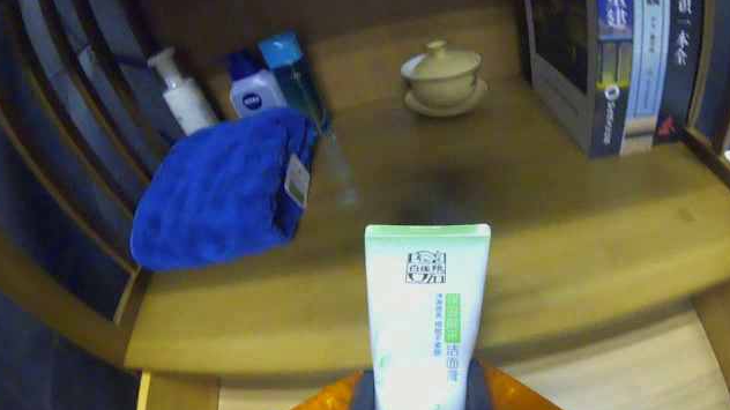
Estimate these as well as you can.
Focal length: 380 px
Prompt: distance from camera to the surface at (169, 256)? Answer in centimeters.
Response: 31.4 cm

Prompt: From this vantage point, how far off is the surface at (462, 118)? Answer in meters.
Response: 0.398 m

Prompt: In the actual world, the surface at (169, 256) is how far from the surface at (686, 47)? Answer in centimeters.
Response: 49.4 cm

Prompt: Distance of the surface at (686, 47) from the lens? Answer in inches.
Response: 7.7 in

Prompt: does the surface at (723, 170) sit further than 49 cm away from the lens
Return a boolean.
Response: false

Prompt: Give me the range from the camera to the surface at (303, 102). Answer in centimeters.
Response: 41.3 cm

